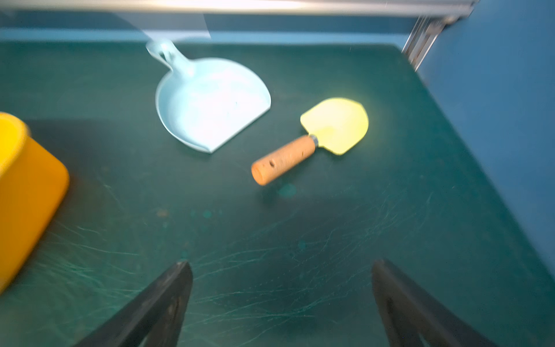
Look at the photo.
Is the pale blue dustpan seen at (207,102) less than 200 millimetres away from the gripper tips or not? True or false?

false

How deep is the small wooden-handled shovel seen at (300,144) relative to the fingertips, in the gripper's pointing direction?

around 15.8 centimetres

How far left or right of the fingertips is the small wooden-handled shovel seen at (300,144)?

right 2.7 centimetres

